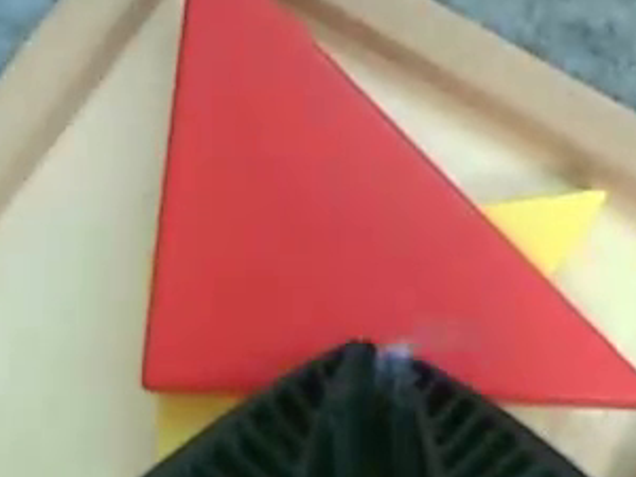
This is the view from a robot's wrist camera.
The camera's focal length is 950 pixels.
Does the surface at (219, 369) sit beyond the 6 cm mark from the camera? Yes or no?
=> yes
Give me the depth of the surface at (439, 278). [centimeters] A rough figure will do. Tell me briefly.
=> About 13 cm.
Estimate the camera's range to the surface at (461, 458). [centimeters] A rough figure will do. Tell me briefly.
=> 11 cm.
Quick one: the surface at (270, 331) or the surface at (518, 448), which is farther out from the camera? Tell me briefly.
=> The surface at (270, 331).
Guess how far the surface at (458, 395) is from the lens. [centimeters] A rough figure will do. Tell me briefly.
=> 11 cm, roughly.
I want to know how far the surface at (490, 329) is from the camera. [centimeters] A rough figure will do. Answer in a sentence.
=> That's 12 cm.
